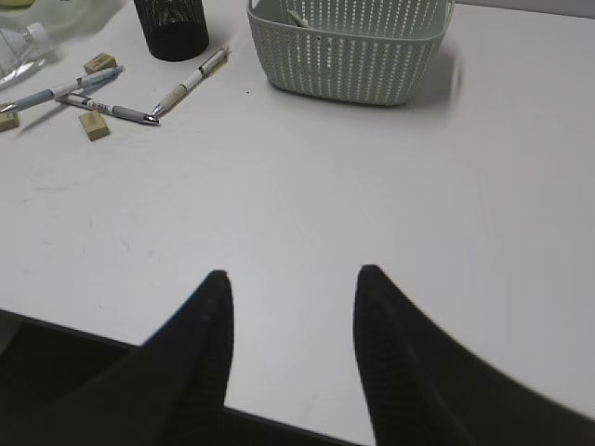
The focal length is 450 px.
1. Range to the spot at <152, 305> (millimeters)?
366 millimeters
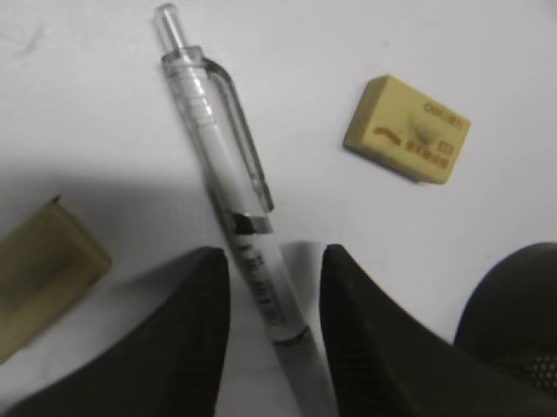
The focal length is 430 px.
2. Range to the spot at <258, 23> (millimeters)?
113 millimeters
